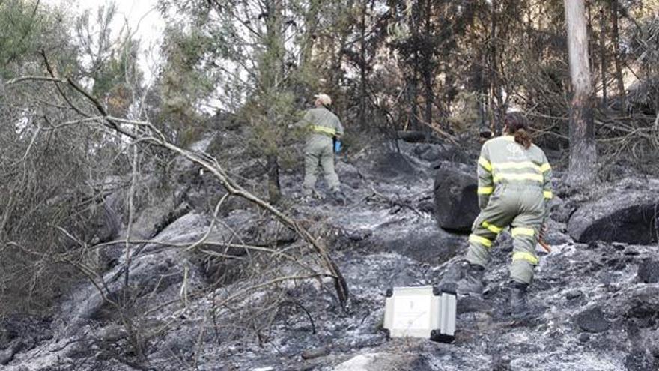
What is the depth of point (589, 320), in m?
5.180
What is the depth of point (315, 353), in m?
5.352
